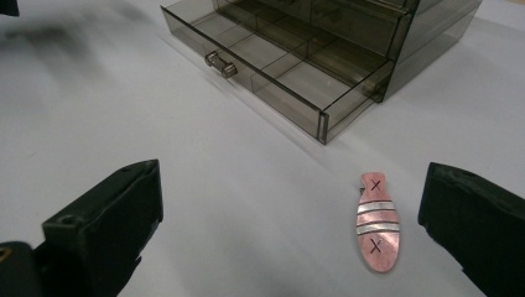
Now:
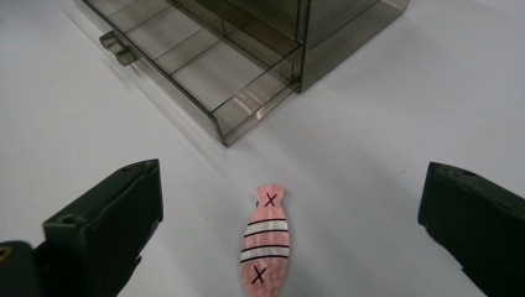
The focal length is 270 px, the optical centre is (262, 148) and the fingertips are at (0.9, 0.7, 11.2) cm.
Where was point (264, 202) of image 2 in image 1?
[370, 186]
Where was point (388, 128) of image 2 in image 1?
[462, 132]
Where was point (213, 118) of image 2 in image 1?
[325, 115]
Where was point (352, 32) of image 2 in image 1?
[423, 54]
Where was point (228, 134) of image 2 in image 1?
[327, 133]
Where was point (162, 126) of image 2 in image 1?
[264, 128]
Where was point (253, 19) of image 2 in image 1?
[335, 41]
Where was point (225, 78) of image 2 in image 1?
[313, 90]
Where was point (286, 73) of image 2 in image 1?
[368, 86]
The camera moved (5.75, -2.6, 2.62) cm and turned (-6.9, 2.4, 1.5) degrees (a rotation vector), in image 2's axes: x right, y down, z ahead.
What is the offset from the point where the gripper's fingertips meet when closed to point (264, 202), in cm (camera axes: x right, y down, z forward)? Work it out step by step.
Match in image 1: (370, 186)
Lens distortion: small
Corrected for the turn = (370, 186) rotated by (6.9, -2.4, -1.5) degrees = (357, 150)
Parallax in x = 357 - 264 = 93 px
Pixels from centre = 357 - 262 = 95 px
Depth = (focal length × move right - pixels from centre × move ahead) / parallax = (270 × 5.75 - 95 × 2.62) / 93 = (1552.5 - 248.9) / 93 = 1303.6 / 93 = 14.0 cm
Right of the camera = (x - centre x) × depth / focal length = (264 - 262) × 14.0 / 270 = 0.1 cm
Down from the camera = (y - centre y) × depth / focal length = (202 - 148) × 14.0 / 270 = 2.8 cm
Offset = (right, down, depth) - fingertips = (0.1, 2.8, 14.0) - (0.9, 0.7, 11.2) = (-0.8, 2.1, 2.8) cm
Would the fingertips close on that exact spot? no
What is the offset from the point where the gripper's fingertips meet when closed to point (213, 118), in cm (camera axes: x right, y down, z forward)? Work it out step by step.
Match in image 1: (325, 115)
Lens distortion: small
Corrected for the turn = (325, 115) rotated by (6.9, -2.4, -1.5) degrees = (313, 80)
Parallax in x = 313 - 213 = 100 px
Pixels from centre = 313 - 262 = 51 px
Depth = (focal length × move right - pixels from centre × move ahead) / parallax = (270 × 5.75 - 51 × 2.62) / 100 = (1552.5 - 133.62) / 100 = 1418.88 / 100 = 14.2 cm
Right of the camera = (x - centre x) × depth / focal length = (213 - 262) × 14.2 / 270 = -2.6 cm
Down from the camera = (y - centre y) × depth / focal length = (118 - 148) × 14.2 / 270 = -1.6 cm
Offset = (right, down, depth) - fingertips = (-2.6, -1.6, 14.2) - (0.9, 0.7, 11.2) = (-3.5, -2.3, 3.0) cm
Would the fingertips close on that exact spot? no
